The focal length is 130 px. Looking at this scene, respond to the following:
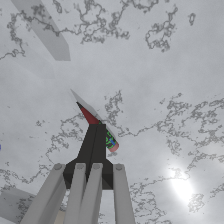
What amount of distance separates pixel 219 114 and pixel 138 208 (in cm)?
25.7

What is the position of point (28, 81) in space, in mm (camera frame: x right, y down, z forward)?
(-110, -40, 170)

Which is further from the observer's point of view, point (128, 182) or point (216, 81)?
point (128, 182)

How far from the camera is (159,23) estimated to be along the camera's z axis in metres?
0.14

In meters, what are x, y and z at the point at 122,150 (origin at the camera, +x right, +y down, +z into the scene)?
(0.017, 0.065, 0.218)

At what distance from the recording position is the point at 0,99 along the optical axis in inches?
7.19

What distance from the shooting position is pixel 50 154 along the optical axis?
226 mm

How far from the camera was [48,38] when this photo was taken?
0.15 meters

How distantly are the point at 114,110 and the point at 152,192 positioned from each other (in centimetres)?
20.3

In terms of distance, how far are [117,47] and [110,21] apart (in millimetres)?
27

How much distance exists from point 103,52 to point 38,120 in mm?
140

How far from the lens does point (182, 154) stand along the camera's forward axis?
0.22 metres

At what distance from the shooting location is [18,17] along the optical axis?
140 millimetres

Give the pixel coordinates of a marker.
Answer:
[92,119]

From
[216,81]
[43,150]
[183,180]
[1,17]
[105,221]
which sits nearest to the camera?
[1,17]

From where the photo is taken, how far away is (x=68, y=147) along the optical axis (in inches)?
8.59

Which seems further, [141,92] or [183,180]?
[183,180]

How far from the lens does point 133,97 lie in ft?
0.58
